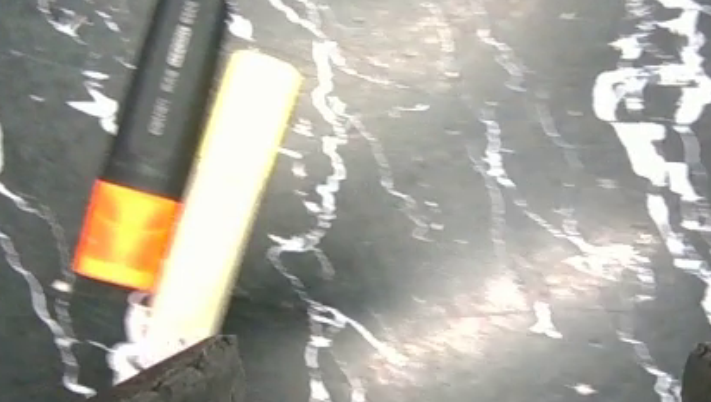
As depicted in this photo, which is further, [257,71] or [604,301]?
[604,301]

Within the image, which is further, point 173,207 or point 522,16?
point 522,16

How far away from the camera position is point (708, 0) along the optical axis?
308 mm

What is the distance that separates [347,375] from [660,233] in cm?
14.5

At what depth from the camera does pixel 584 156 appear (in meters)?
0.301

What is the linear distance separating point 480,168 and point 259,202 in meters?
0.086

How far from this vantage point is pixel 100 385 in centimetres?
28.1

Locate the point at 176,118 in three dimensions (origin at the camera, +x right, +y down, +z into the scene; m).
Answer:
(-0.060, -0.028, 0.270)

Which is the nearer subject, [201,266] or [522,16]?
[201,266]

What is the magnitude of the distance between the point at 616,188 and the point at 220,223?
16.0 cm

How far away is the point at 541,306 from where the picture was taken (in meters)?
0.299

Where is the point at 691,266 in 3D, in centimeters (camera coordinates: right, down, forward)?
(14.6, 2.8, 30.7)

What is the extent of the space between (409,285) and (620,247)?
92 mm

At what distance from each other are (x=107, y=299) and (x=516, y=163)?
0.162 metres

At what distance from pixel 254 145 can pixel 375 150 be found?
47 mm

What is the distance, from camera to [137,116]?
26.9 centimetres

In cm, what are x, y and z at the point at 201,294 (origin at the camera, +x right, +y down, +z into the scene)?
(-5.3, 3.3, 27.2)

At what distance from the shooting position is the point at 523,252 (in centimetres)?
29.9

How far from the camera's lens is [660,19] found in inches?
12.03

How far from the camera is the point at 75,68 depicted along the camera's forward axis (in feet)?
0.921

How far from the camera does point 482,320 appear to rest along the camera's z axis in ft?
0.973
